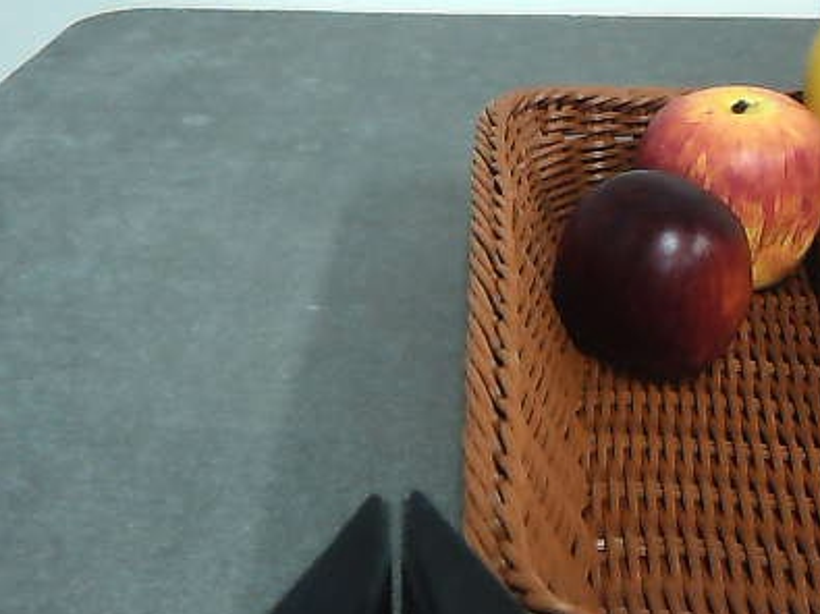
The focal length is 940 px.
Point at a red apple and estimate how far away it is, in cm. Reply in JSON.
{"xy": [748, 144], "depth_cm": 32.6}
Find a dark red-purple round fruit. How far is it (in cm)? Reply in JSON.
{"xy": [652, 274], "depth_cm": 29.0}
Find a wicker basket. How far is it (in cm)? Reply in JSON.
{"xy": [785, 573], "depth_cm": 25.0}
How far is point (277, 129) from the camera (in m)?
0.52
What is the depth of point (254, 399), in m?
0.32
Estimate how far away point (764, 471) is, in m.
0.28
